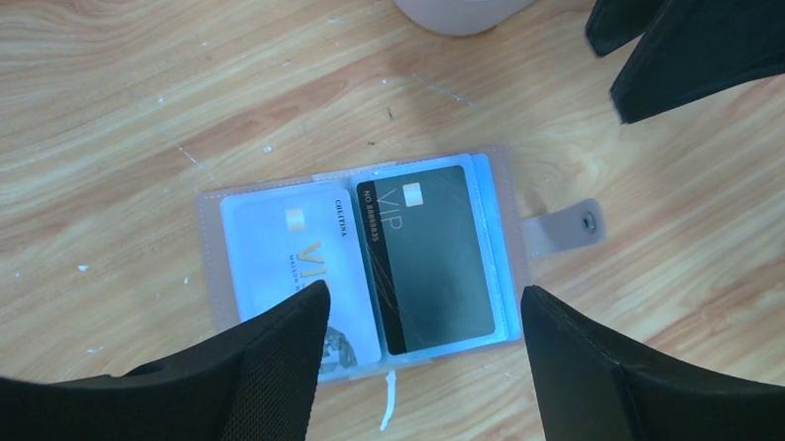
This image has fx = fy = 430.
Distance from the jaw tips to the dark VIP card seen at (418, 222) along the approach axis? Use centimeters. 6.1 cm more.
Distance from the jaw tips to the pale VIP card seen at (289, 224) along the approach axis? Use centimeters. 5.5 cm more.
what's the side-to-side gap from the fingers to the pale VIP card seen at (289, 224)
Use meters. My estimate is 0.067 m to the left.
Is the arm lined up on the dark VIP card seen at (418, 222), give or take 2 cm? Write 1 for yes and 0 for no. 0
